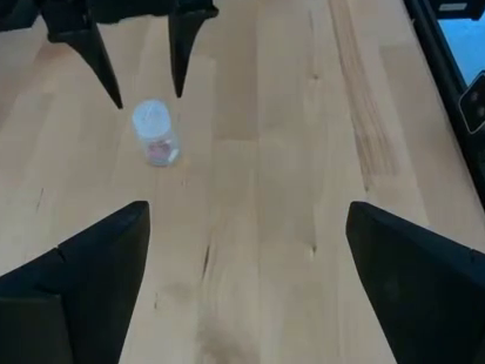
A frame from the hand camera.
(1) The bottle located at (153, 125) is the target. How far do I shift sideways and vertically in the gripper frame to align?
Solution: left 2.5 in; down 1.2 in
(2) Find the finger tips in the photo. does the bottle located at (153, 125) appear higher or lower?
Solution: higher
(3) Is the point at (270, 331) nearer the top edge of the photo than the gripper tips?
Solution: no
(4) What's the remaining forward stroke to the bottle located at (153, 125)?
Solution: 8.8 in
